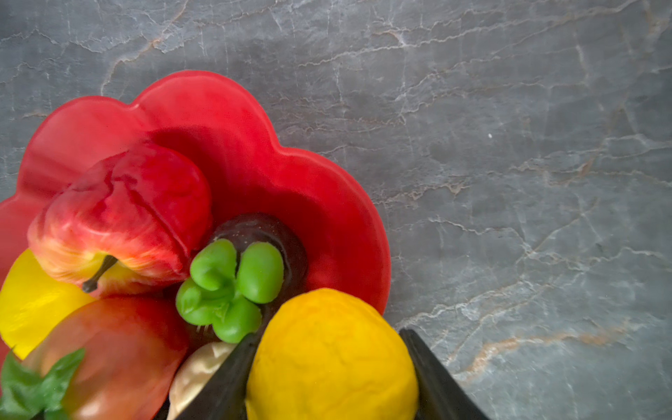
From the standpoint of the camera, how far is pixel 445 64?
0.147 m

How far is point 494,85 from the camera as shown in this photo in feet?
0.466

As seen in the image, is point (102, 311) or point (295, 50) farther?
point (295, 50)

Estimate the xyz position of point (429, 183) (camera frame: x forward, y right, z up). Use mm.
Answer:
(147, 63, 15)

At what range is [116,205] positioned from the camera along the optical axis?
97 mm

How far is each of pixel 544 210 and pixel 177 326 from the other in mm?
207

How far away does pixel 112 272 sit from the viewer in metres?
0.110

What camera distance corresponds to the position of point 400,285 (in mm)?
148

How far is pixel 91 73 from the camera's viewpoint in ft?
0.624

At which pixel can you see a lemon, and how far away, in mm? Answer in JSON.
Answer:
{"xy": [331, 359], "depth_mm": 65}

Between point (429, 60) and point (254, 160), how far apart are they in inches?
4.91

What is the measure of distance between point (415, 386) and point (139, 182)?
0.133m

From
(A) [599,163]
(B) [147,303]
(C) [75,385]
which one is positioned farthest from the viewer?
(A) [599,163]

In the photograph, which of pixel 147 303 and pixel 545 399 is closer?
pixel 147 303

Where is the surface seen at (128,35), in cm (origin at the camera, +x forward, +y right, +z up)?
(18.5, -15.8, 12.8)

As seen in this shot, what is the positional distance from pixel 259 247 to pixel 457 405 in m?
0.084

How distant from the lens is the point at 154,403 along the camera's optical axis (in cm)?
10.2

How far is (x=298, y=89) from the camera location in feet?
0.531

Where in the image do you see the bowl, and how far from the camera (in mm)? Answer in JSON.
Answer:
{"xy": [225, 109], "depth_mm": 123}
